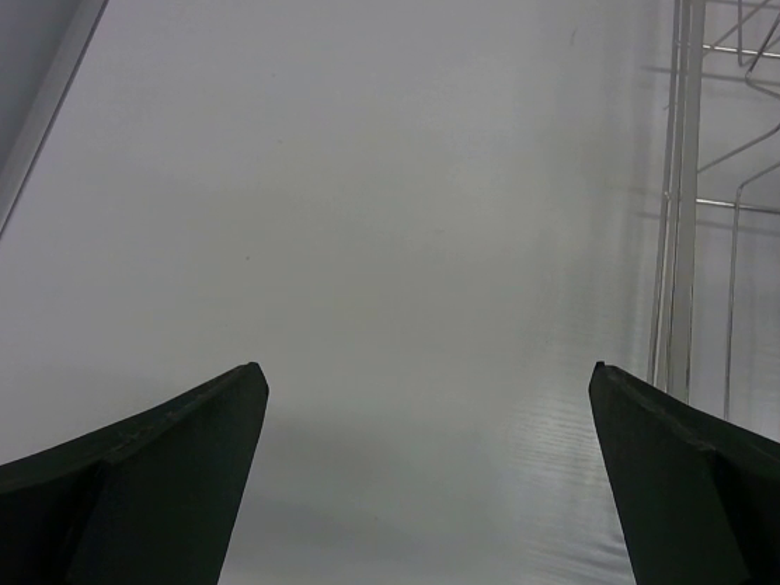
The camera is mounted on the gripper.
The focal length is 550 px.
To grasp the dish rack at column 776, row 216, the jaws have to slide right.
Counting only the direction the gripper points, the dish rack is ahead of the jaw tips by 179 mm.
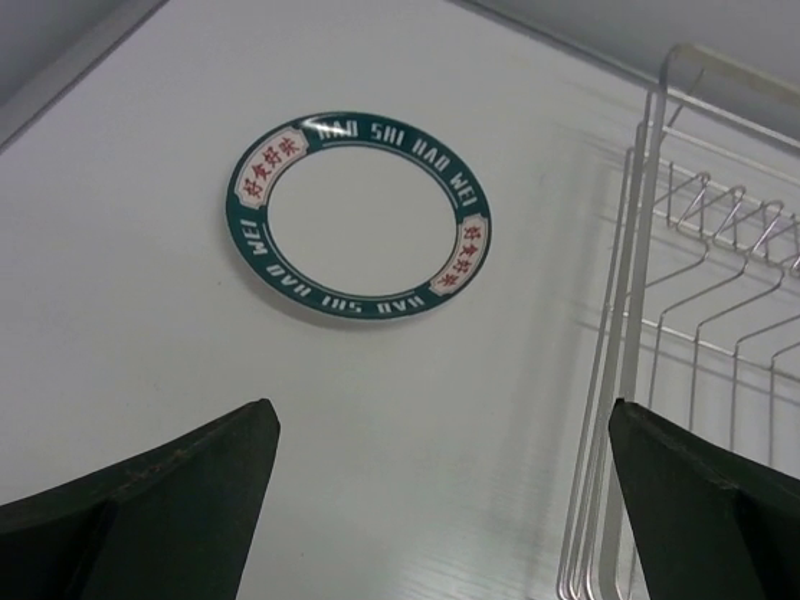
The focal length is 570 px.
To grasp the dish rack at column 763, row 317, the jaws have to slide right.
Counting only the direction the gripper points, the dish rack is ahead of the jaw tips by 227 mm.
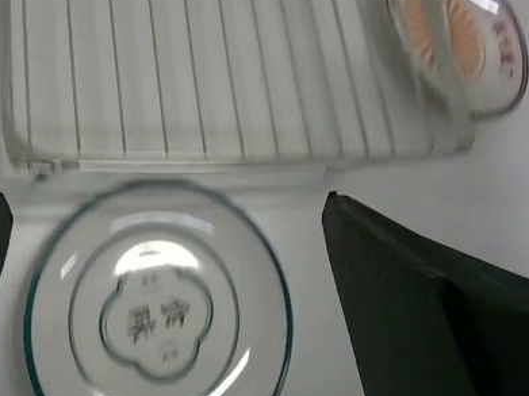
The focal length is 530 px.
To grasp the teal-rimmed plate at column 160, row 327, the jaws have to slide left.
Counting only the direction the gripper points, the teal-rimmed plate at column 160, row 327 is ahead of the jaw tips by 45 mm.
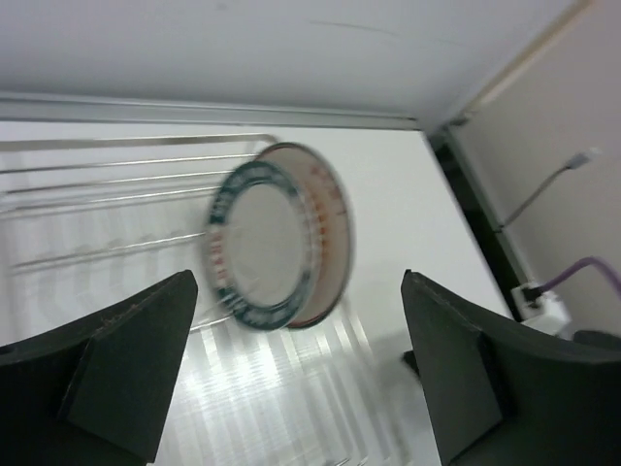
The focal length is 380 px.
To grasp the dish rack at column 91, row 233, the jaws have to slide left.
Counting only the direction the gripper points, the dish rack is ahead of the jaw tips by 198 mm.
